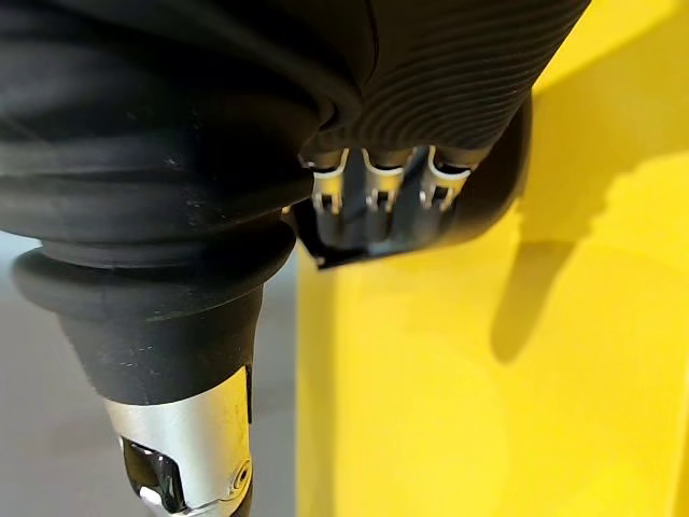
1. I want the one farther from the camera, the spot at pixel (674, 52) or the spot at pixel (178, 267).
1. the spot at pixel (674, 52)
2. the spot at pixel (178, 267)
1. the spot at pixel (674, 52)
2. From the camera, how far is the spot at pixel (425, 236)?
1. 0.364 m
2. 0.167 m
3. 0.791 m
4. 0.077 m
2. 0.167 m
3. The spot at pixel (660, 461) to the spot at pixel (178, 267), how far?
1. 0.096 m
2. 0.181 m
2. 0.181 m
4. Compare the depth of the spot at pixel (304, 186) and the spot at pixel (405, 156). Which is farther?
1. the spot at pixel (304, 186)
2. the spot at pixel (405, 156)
2. the spot at pixel (405, 156)
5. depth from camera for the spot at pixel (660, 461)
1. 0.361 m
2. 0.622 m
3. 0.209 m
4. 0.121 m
4. 0.121 m
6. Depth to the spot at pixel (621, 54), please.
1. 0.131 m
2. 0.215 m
1. 0.131 m
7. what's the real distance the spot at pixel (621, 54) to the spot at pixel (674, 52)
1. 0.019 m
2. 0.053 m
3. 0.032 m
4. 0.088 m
1. 0.019 m
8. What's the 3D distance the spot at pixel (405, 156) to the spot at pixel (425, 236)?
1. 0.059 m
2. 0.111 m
1. 0.059 m
